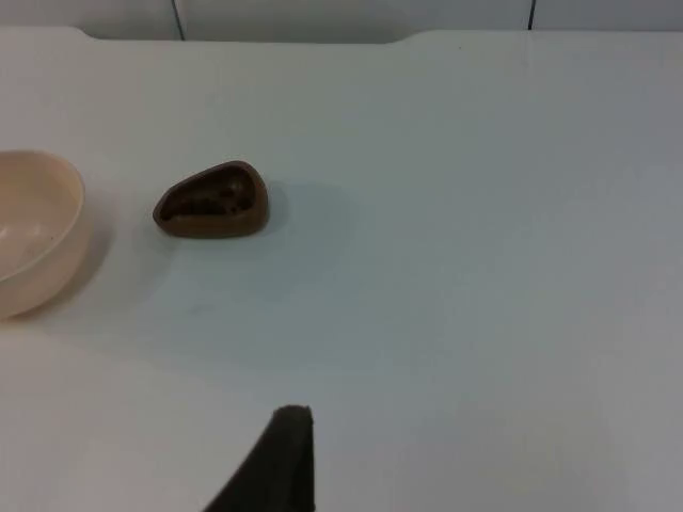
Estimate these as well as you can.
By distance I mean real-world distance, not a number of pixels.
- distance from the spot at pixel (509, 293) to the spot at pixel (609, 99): 265 mm
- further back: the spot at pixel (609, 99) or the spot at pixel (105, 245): the spot at pixel (609, 99)
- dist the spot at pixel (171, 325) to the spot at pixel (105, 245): 109 mm
